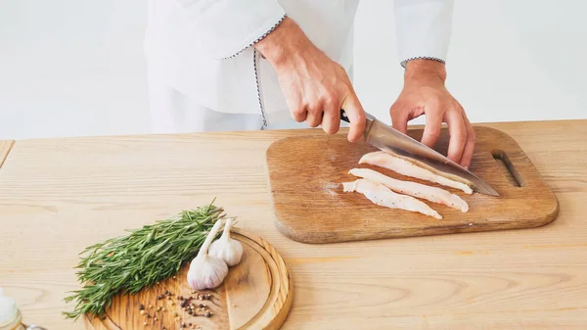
Tell me the distance from the camera to the knife. Measure in m. Roughly is fine.
1.4 m.
At what distance from the camera does the rectangular wooden cutting board at column 368, row 220 appear (m)? Roughly is fine.
1.3 m.
How far is the sliced raw chicken fillet at column 413, row 189 from me, looking through this camera (m)? Roughly is fine.
1.4 m.
Camera-to-surface at column 551, row 272 range (m)? Roughly is fine.
1.2 m.
camera to the surface at column 297, row 214 distance pls
Measure in m. Roughly is fine.
1.3 m.
How far away does the surface at column 551, row 218 sit from the point where this was shot (m)? Roughly is fine.
1.3 m.
Find the depth of the surface at column 307, row 13. Measure in m. Roughly is fine.
1.5 m.
